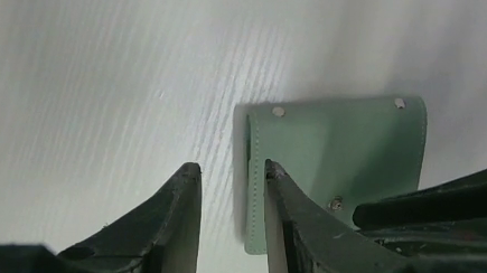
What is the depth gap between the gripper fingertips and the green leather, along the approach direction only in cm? 5.6 centimetres
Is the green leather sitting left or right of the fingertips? Right
